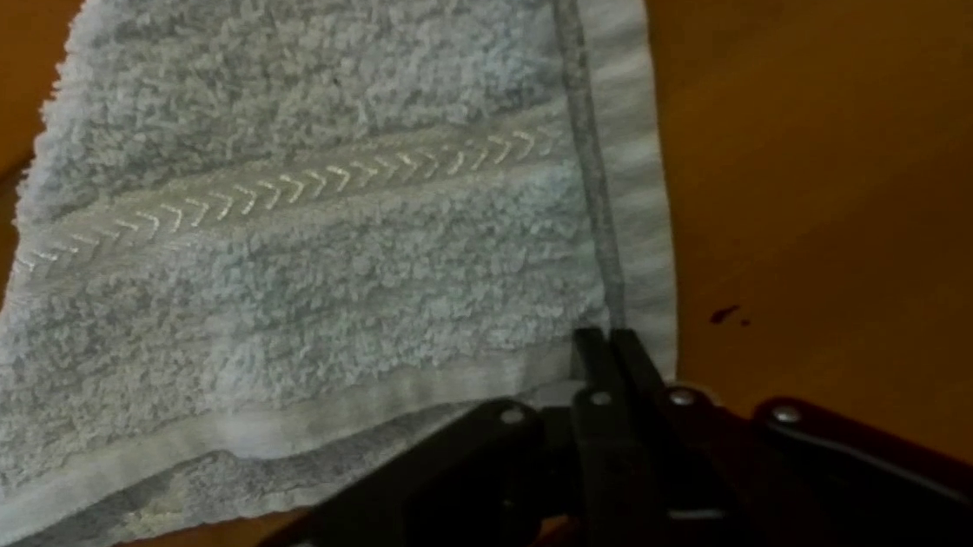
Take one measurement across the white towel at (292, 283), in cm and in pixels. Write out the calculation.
Actual size ≈ 17.0 cm
Edge pixels: (9, 283), (674, 283)
Size in the image = 674 - 9 = 665 px
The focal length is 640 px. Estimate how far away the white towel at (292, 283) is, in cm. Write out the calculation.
Distance = focal length * actual size / size in the image = 640 * 17.0 / 665 = 16.4 cm
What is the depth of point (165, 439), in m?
0.180
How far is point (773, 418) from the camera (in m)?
0.120
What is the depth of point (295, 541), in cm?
8.9
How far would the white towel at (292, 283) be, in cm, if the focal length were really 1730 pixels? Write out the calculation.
Distance = focal length * actual size / size in the image = 1730 * 17.0 / 665 = 44.2 cm
